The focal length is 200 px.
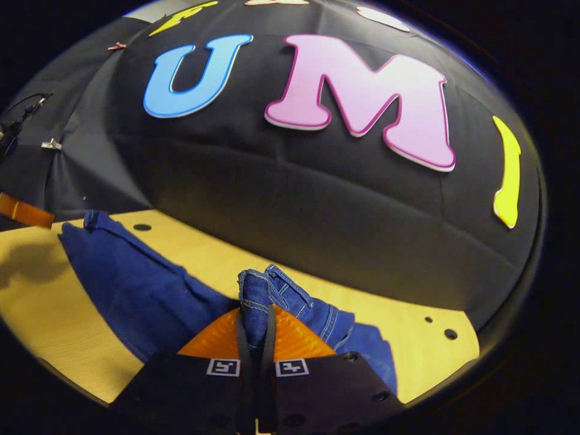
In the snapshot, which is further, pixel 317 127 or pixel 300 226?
pixel 300 226

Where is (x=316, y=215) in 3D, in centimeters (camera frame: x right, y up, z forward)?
(5.9, 0.5, 41.9)

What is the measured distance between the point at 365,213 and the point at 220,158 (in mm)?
355

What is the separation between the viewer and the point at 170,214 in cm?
56.6

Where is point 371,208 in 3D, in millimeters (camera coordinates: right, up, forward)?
(170, 22, 376)

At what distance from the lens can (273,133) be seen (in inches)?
14.38

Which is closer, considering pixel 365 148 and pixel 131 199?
pixel 365 148

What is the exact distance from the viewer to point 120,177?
0.550 m

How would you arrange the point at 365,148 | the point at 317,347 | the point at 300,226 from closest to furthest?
the point at 317,347
the point at 365,148
the point at 300,226

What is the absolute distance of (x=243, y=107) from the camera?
1.172ft

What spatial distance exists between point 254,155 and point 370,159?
243 millimetres

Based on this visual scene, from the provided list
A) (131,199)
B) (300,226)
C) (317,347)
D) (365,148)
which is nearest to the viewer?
(317,347)

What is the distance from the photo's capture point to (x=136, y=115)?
1.389ft

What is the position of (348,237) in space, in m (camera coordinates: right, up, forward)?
(0.133, -0.048, 0.417)

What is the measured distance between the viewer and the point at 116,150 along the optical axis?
488mm

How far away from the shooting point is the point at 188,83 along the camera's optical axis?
358 millimetres

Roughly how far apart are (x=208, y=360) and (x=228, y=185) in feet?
1.441

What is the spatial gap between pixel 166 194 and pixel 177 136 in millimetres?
221

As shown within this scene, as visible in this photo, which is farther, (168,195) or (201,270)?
(168,195)

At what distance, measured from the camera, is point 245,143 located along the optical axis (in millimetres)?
389

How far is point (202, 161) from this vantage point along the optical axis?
437mm

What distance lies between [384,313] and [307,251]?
26.7 centimetres
